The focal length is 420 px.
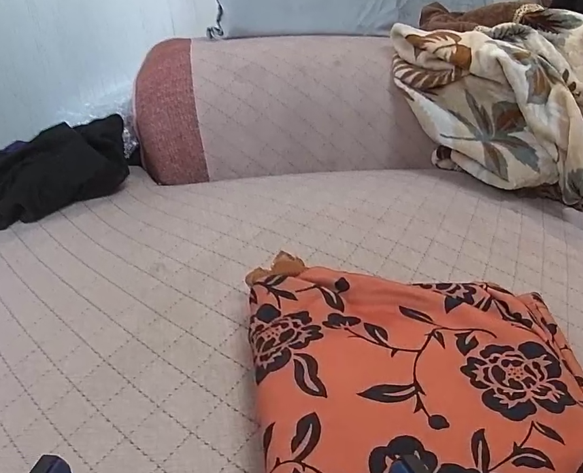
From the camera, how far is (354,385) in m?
0.22

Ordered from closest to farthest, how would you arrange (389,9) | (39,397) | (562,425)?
1. (562,425)
2. (39,397)
3. (389,9)

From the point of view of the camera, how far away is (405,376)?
22.6 centimetres

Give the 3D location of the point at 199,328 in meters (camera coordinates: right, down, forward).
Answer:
(-0.077, 0.077, 0.339)

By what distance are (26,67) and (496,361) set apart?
985 mm

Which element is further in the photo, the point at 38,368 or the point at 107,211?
the point at 107,211

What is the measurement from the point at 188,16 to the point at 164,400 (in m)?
0.79

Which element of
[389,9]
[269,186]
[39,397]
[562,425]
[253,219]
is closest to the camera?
[562,425]

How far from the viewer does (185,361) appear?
305mm

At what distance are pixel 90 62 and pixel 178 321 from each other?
717mm

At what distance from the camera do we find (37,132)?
0.83 metres

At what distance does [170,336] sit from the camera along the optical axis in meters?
0.33

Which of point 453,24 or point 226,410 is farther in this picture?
point 453,24

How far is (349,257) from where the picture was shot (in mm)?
431

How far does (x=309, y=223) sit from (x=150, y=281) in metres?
0.20

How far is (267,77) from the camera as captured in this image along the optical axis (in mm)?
626

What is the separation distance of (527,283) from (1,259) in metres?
0.63

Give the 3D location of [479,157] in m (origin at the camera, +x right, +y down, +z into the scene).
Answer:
(0.272, -0.127, 0.559)

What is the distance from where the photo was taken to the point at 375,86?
644 mm

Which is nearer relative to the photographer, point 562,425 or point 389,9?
point 562,425

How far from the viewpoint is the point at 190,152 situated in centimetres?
62.8

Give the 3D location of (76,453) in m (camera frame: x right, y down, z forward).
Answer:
(-0.143, 0.141, 0.225)

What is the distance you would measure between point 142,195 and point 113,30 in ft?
1.49
